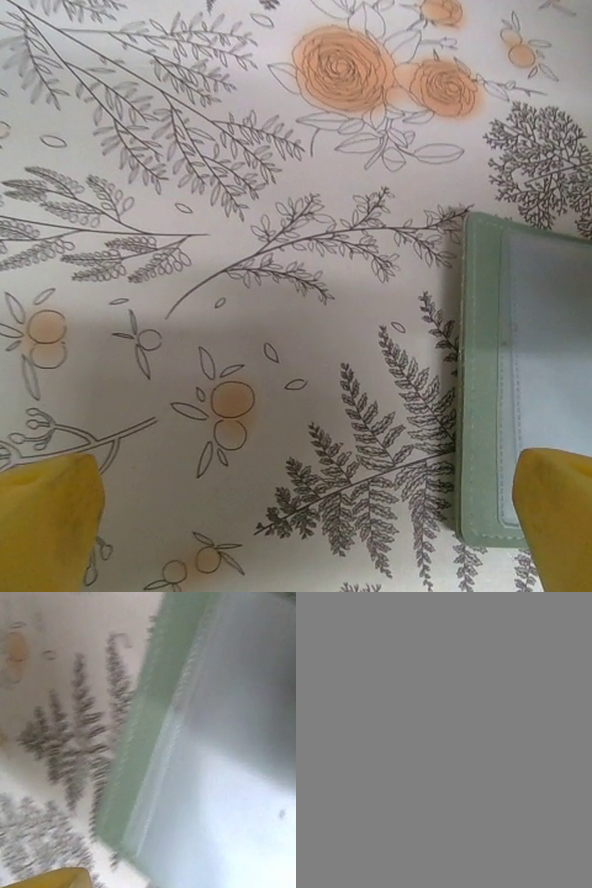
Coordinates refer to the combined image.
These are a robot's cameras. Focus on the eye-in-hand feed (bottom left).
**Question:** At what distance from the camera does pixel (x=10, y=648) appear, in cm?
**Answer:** 19.2 centimeters.

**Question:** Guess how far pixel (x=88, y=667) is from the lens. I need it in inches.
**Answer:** 6.5 inches.

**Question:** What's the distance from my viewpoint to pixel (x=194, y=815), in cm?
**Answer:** 15.0 centimeters.

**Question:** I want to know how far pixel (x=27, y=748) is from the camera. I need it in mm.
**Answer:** 199 millimeters.

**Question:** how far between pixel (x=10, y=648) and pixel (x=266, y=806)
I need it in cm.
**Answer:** 11.8 centimeters.

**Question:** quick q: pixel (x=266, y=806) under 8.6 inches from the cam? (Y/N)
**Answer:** Y.

